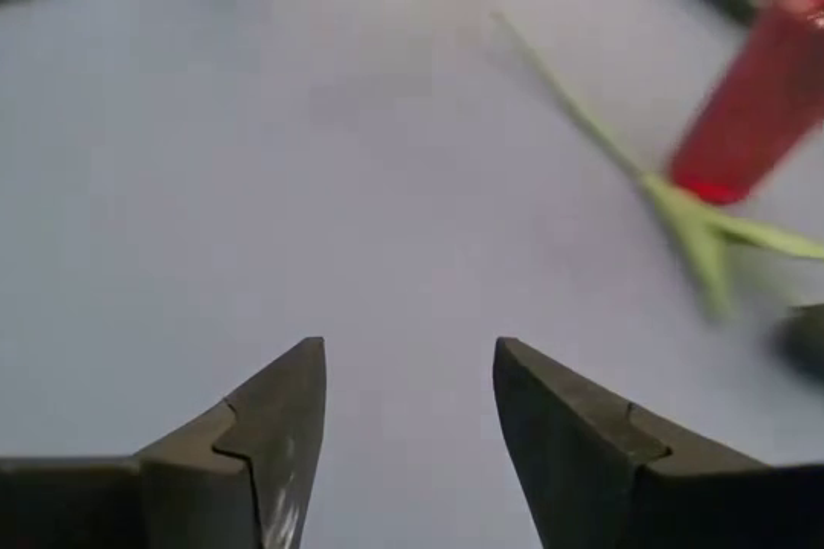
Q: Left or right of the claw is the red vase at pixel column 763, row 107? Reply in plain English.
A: For alignment with the red vase at pixel column 763, row 107, the direction of travel is right.
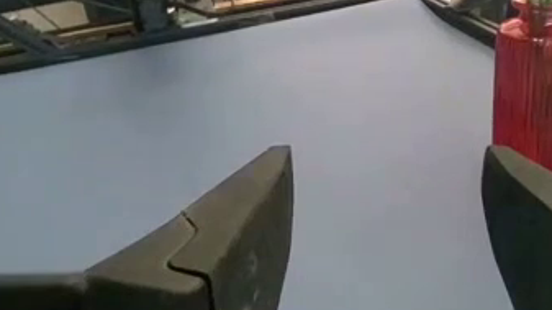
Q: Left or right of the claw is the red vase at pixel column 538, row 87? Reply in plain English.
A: For alignment with the red vase at pixel column 538, row 87, the direction of travel is right.
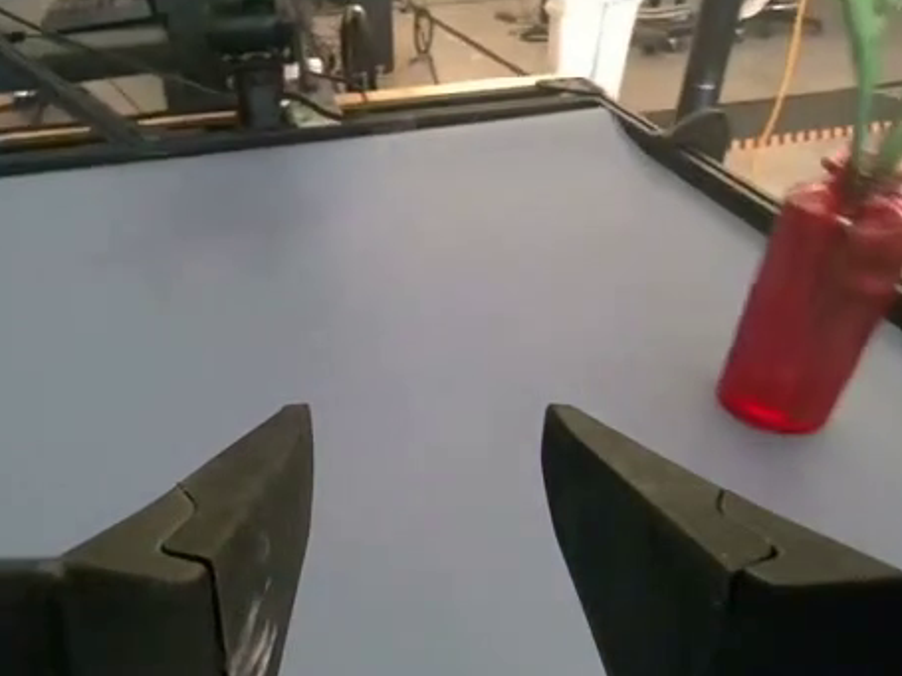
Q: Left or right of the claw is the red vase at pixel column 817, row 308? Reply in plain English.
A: For alignment with the red vase at pixel column 817, row 308, the direction of travel is right.
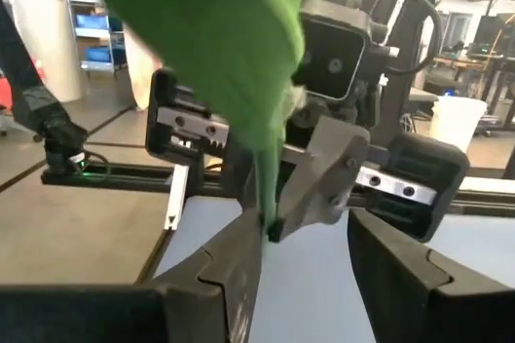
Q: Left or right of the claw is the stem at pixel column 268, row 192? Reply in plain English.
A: For alignment with the stem at pixel column 268, row 192, the direction of travel is left.
